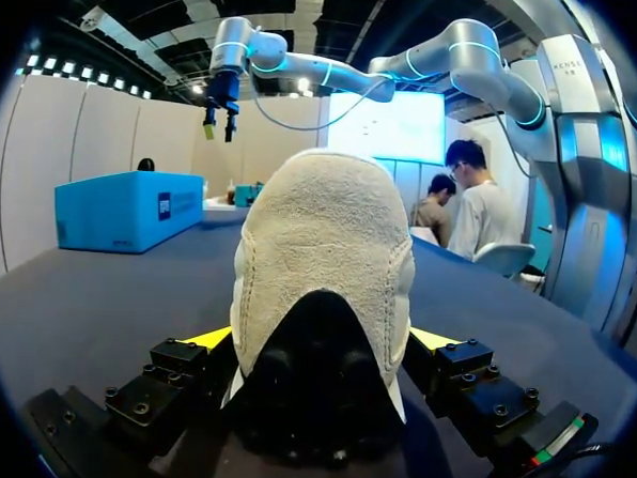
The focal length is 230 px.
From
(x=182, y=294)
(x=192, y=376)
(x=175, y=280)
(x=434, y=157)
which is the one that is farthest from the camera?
(x=434, y=157)

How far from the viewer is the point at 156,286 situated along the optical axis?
0.686ft

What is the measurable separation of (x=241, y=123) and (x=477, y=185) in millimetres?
2351

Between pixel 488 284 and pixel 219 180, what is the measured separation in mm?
2627

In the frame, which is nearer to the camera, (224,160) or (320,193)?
(320,193)

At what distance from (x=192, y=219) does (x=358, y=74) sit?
677 millimetres

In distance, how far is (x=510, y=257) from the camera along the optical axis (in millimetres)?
685

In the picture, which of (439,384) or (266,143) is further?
(266,143)

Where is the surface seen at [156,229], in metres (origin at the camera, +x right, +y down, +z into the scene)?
(-0.311, -0.020, 0.354)

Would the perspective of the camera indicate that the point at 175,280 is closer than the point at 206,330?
No

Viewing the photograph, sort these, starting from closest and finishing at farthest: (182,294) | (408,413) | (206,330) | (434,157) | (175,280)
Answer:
(408,413) < (206,330) < (182,294) < (175,280) < (434,157)

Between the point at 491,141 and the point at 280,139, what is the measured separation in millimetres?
2928

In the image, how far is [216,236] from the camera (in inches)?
18.10

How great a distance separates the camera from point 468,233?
0.745 m

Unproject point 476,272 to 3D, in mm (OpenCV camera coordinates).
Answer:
(284, 58, 333)

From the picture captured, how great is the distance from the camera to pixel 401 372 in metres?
0.119

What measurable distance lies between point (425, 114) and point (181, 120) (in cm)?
254.5

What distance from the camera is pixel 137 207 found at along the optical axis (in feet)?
0.927

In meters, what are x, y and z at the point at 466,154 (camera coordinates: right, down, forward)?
(0.726, -0.423, 0.885)

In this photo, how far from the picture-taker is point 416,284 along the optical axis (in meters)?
0.278

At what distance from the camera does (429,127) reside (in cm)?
150.6

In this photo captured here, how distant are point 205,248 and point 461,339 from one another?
15.68 inches

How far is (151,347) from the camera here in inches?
4.64
